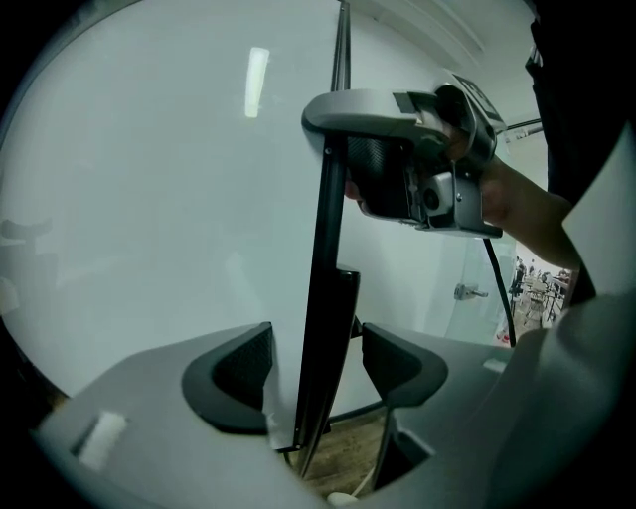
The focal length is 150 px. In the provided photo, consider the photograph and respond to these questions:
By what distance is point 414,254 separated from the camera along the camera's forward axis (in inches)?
16.52

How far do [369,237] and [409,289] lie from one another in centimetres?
24.5

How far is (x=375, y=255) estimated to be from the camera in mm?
376

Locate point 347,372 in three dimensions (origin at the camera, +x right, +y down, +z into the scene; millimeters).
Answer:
(96, 390, 410)

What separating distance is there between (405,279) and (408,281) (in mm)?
18

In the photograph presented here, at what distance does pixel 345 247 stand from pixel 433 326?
581 mm

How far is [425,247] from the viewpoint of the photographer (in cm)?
43.0

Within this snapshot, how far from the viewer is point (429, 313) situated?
0.49 metres

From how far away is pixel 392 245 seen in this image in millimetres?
387

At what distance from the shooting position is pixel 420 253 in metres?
0.43

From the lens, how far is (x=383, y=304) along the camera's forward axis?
16.10 inches

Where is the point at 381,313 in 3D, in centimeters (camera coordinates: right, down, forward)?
(18.9, 18.2, 41.2)

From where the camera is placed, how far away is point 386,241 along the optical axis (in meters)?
0.38
